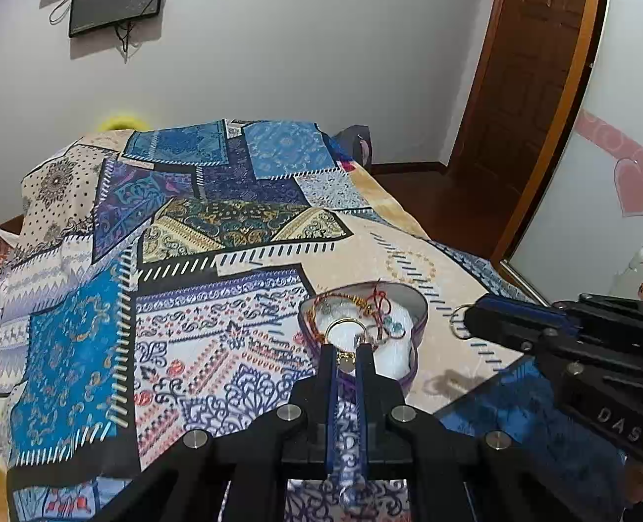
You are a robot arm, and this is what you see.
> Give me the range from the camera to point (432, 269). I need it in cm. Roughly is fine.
31
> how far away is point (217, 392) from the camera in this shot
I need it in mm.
200
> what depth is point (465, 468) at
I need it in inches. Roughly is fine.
2
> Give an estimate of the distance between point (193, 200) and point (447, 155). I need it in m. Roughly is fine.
2.16
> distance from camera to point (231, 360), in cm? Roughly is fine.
22
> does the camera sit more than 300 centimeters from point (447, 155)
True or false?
false
